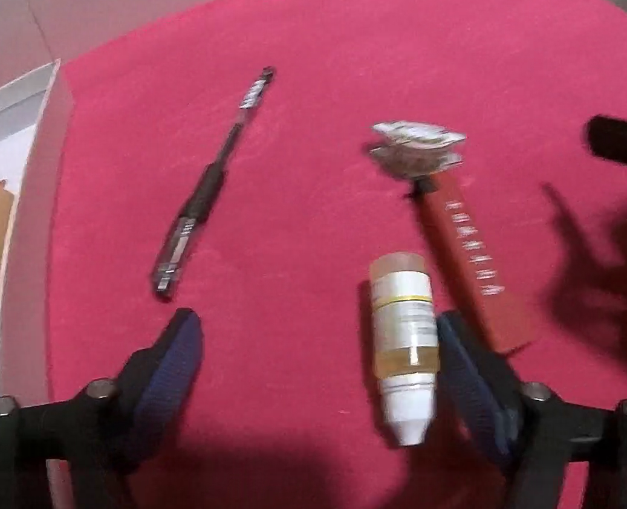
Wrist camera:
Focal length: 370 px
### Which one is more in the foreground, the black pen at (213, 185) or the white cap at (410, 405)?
the white cap

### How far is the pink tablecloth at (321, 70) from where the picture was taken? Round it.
21 cm

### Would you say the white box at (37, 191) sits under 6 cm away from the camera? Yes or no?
no

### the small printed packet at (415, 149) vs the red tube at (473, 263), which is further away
the small printed packet

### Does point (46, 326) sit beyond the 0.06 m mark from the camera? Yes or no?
yes

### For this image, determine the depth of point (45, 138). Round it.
16 cm

